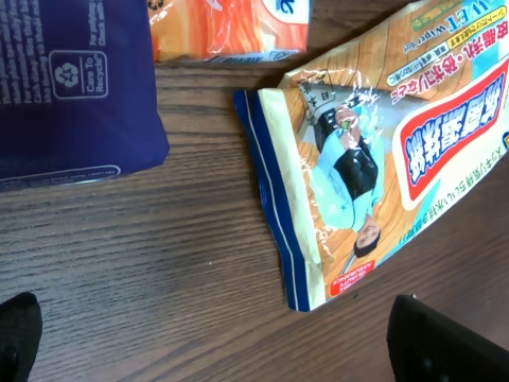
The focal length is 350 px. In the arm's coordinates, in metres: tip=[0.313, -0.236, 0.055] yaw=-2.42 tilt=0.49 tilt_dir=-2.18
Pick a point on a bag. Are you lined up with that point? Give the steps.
Bag: pixel (12, 80)
Spot straight below the gripper: (138, 225)
Error right in the image ≈ -0.037 m
Error up in the image ≈ 0.062 m
Image right, in the arm's axes = (cos(yaw), sin(yaw)) = (cos(-2.42), sin(-2.42)) = (-0.751, -0.661)
Image up, in the arm's axes = (-sin(yaw), cos(yaw)) = (0.661, -0.751)
Move = error right · image right + error up · image up = -0.037 · (-0.751, -0.661) + 0.062 · (0.661, -0.751) = (0.069, -0.022) m
New position = tip + move = (0.313, -0.236) + (0.069, -0.022) = (0.382, -0.258) m
Distance to move = √(0.069² + (-0.022)²) = 0.072 m
Lined up (within 0.02 m)? 0.072 ≥ 0.02, so no
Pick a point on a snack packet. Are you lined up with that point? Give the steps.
Snack packet: pixel (386, 125)
Spot straight below the gripper: (138, 225)
Error right in the image ≈ 0.113 m
Error up in the image ≈ 0.041 m
Image right, in the arm's axes = (cos(yaw), sin(yaw)) = (cos(-2.42), sin(-2.42)) = (-0.751, -0.661)
Image up, in the arm's axes = (-sin(yaw), cos(yaw)) = (0.661, -0.751)
Move = error right · image right + error up · image up = 0.113 · (-0.751, -0.661) + 0.041 · (0.661, -0.751) = (-0.058, -0.105) m
New position = tip + move = (0.313, -0.236) + (-0.058, -0.105) = (0.255, -0.341) m
Distance to move = √((-0.058)² + (-0.105)²) = 0.120 m
Lined up (within 0.02 m)? 0.120 ≥ 0.02, so no
